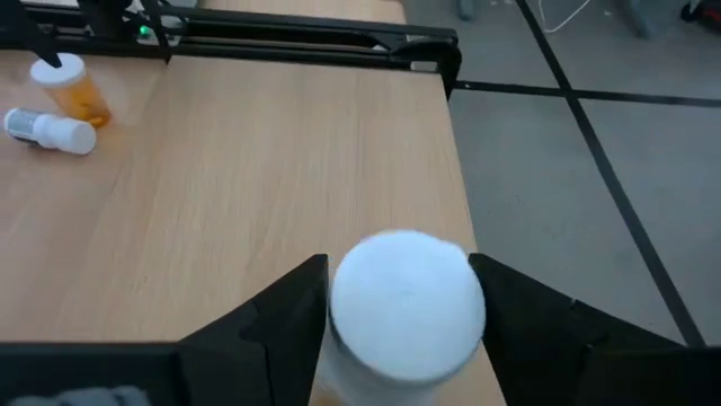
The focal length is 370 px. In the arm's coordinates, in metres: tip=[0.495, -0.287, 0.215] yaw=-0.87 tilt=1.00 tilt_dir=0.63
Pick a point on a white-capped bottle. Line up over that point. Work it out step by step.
White-capped bottle: at (407, 305)
Where the gripper would land: (398, 267)
Error right in the picture ≈ -0.001 m
Error up in the picture ≈ -0.017 m
Picture right, in the arm's axes = (cos(yaw), sin(yaw)) = (cos(-0.87), sin(-0.87)) = (0.645, -0.764)
Picture up, in the arm's axes = (-sin(yaw), cos(yaw)) = (0.764, 0.645)
Move = error right * picture right + error up * picture up = -0.001 * (0.645, -0.764) + (-0.017) * (0.764, 0.645) = (-0.014, -0.010) m
New position = tip + move = (0.495, -0.287) + (-0.014, -0.010) = (0.481, -0.297) m
Length of the move = sqrt((-0.014)^2 + (-0.010)^2) = 0.017 m
Lined up to begin with (within 0.02 m)? 0.017 < 0.02, so yes
